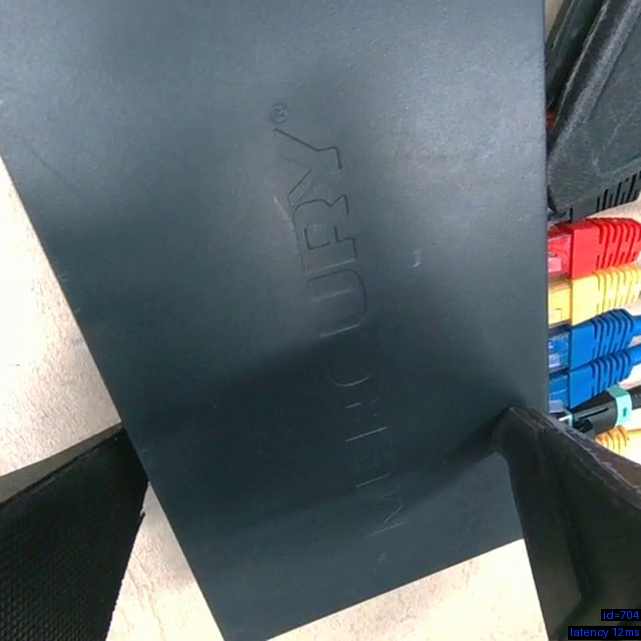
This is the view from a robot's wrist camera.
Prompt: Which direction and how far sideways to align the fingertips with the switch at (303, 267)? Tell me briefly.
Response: It's 5mm left.

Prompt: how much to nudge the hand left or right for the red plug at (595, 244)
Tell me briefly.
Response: 64mm right, roughly.

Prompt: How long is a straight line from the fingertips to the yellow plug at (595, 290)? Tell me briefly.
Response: roughly 74mm

